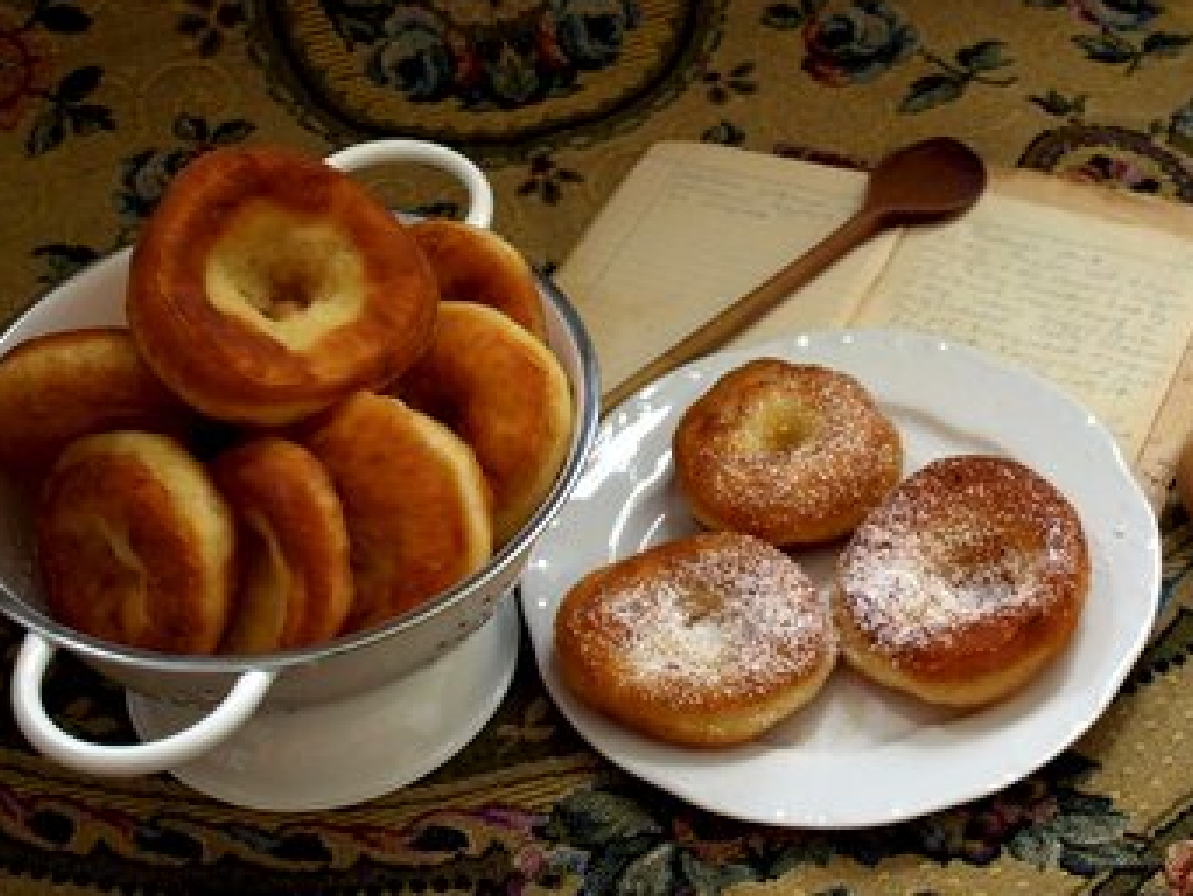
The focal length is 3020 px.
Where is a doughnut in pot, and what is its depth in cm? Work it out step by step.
Location: (274, 288)
Edges: (131, 267), (432, 313)
Size in the image = sqrt((432 - 131)^2 + (313 - 267)^2) = 304 px
Real size: about 11.6 cm
Depth = focal length * real size / size in the image = 3020 * 11.6 / 304 = 115.2 cm
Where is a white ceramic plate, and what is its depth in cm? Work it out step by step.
Location: (858, 715)
Edges: (530, 631), (1152, 554)
Size in the image = sqrt((1152 - 530)^2 + (631 - 554)^2) = 627 px
Real size: about 26.0 cm
Depth = focal length * real size / size in the image = 3020 * 26.0 / 627 = 125.2 cm
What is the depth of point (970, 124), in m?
1.539
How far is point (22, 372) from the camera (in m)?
1.149
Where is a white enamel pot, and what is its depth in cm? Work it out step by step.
Location: (215, 680)
Edges: (26, 624), (593, 379)
Size in the image = sqrt((593 - 26)^2 + (624 - 379)^2) = 618 px
Real size: about 23.5 cm
Depth = focal length * real size / size in the image = 3020 * 23.5 / 618 = 114.8 cm
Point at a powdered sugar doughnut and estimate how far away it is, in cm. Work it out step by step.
Location: (697, 638)
Edges: (554, 642), (830, 635)
Size in the image = sqrt((830 - 554)^2 + (642 - 635)^2) = 276 px
Real size: about 11.1 cm
Depth = focal length * real size / size in the image = 3020 * 11.1 / 276 = 121.5 cm
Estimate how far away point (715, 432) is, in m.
1.296
